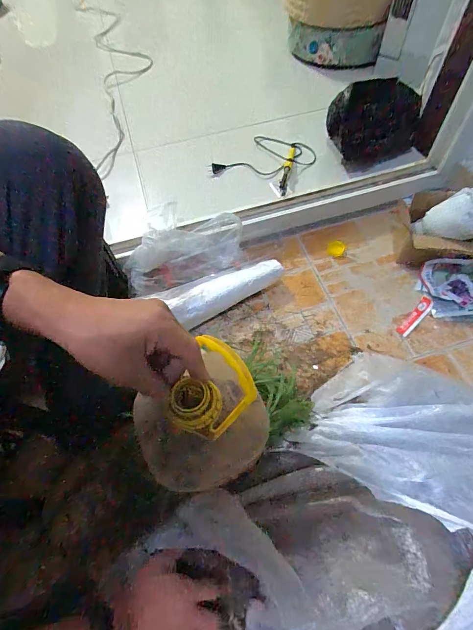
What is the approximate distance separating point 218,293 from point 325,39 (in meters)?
0.962

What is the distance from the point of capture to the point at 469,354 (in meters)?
0.656

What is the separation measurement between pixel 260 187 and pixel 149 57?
810mm

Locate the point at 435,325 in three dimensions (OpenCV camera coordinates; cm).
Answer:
(41.5, 2.2, 69.5)

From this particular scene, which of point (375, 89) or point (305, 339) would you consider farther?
point (375, 89)

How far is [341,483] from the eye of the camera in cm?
48.2

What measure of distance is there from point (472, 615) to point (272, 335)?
496 millimetres

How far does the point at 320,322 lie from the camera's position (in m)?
0.733

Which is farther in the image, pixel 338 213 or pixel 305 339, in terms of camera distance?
pixel 338 213

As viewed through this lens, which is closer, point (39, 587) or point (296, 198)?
point (39, 587)

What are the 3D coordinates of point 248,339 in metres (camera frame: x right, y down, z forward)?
(0.025, 0.054, 0.726)

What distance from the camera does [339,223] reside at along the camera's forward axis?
2.829 ft

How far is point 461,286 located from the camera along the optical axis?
72.0 cm

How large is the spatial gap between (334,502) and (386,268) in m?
0.537

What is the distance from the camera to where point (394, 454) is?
0.455 metres

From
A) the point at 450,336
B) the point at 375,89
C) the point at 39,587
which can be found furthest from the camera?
the point at 375,89

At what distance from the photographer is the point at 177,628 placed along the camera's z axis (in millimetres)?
436

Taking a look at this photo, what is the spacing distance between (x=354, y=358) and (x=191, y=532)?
42.0 cm

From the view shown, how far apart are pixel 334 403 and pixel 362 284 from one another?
1.150ft

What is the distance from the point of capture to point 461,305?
70.1cm

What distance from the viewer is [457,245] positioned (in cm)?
68.0

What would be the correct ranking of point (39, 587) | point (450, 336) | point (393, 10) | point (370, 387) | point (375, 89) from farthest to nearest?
point (393, 10)
point (375, 89)
point (450, 336)
point (370, 387)
point (39, 587)

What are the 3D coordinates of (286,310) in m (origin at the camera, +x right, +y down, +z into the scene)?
(0.114, -0.009, 0.759)
